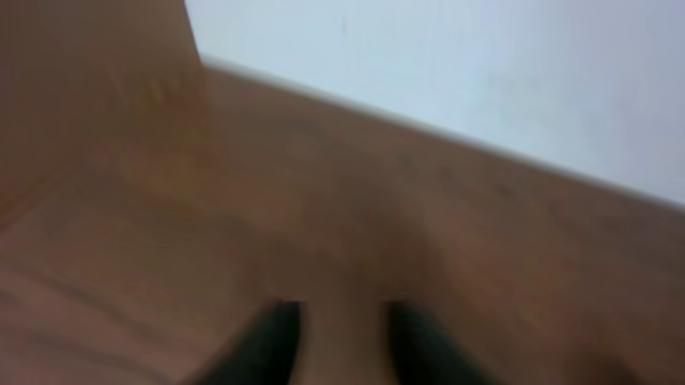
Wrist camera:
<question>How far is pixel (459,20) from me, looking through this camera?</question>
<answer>53.2 centimetres</answer>
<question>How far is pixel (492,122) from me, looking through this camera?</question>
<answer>63.6 centimetres</answer>
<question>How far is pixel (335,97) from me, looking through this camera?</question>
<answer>72.2 centimetres</answer>
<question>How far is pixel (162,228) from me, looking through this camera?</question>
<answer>54.8 centimetres</answer>
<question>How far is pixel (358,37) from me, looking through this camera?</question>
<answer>60.9 centimetres</answer>
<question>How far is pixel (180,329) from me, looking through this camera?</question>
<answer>45.9 centimetres</answer>
